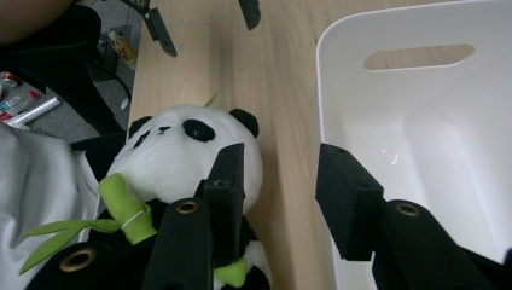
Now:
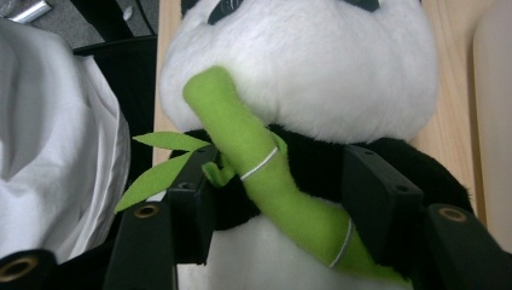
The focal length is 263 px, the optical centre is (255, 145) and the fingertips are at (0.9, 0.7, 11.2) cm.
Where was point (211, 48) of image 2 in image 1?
[124, 163]
